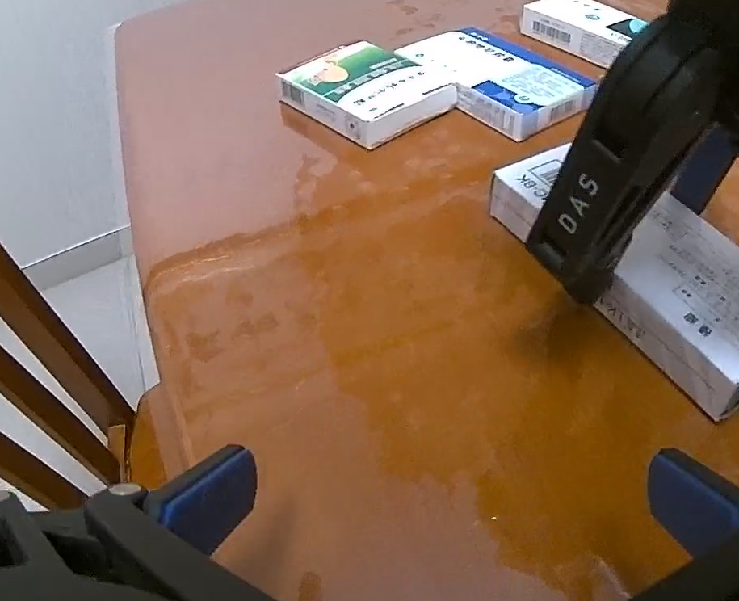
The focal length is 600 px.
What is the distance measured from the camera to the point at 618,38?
14.02 inches

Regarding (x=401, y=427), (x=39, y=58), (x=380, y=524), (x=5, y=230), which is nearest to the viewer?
(x=380, y=524)

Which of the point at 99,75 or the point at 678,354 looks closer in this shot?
the point at 678,354

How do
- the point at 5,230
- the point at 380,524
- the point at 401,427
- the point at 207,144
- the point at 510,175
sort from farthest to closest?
the point at 5,230, the point at 207,144, the point at 510,175, the point at 401,427, the point at 380,524

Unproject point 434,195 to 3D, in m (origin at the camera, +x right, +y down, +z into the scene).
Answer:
(0.031, -0.051, 0.287)

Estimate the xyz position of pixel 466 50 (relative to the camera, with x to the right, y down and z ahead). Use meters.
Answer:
(0.058, -0.160, 0.358)

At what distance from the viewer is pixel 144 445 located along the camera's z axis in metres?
0.58

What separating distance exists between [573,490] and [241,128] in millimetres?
274

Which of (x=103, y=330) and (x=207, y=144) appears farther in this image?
(x=103, y=330)

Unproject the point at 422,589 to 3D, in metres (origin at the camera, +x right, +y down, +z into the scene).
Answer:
(0.014, 0.086, 0.166)

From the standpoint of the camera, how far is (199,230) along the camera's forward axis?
0.940ft

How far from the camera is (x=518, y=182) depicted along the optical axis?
0.817 ft

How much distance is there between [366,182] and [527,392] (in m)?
0.14

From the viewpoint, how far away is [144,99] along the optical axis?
394 mm

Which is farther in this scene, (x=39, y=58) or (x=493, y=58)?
(x=39, y=58)

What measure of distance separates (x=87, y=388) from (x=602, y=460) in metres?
0.51

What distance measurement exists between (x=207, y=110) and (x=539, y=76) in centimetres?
21.0

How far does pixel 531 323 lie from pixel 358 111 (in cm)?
15.4

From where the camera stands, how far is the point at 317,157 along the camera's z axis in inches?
12.54

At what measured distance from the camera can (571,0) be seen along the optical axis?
407mm

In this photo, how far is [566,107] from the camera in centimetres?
32.0

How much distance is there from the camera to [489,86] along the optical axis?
32.5 cm

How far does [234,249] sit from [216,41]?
26.5 cm
